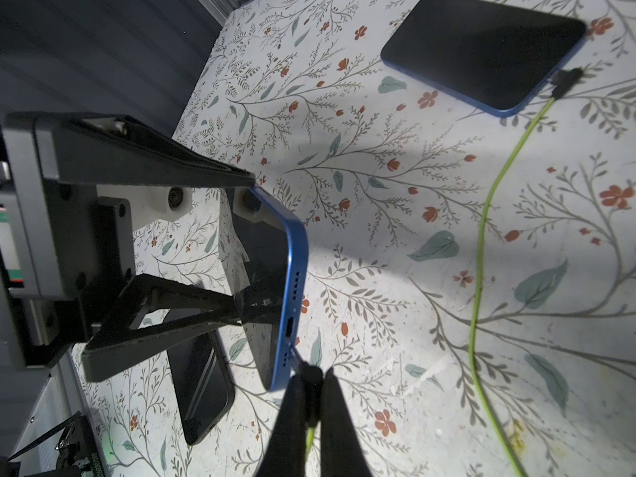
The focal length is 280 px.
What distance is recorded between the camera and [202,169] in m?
0.120

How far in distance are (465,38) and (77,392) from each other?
66.3cm

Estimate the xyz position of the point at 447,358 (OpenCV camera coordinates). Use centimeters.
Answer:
(8.0, 6.9, 17.5)

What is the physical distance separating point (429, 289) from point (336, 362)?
86 mm

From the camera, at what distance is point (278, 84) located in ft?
1.266

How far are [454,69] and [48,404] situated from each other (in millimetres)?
750

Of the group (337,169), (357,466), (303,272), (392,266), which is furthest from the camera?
(337,169)

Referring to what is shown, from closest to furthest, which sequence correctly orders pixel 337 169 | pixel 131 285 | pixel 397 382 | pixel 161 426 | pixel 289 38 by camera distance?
pixel 131 285
pixel 397 382
pixel 337 169
pixel 161 426
pixel 289 38

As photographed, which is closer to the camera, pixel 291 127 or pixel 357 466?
pixel 357 466

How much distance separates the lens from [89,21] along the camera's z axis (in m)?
0.483

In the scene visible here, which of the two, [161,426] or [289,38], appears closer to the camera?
[161,426]

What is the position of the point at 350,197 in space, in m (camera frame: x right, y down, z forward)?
(0.029, -0.035, 0.256)

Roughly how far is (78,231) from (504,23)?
0.993 ft

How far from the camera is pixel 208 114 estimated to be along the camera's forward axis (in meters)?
0.488

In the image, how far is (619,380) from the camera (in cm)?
13.3

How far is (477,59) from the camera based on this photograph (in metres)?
0.218

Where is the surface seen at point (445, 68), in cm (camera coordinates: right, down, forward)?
(10.7, -13.3, 23.2)

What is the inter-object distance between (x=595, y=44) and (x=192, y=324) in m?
0.294

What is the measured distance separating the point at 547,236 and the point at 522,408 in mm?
90

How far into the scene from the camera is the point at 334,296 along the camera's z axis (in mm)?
233

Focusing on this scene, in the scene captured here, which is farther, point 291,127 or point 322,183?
point 291,127

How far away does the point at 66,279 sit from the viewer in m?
0.102

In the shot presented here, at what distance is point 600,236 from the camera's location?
0.497 ft
